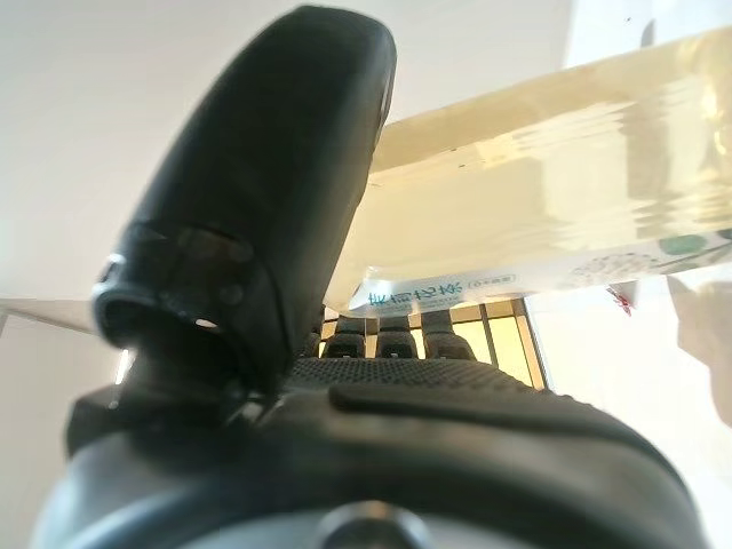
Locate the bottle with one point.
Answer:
(548,207)

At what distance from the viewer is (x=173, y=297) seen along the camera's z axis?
48 millimetres
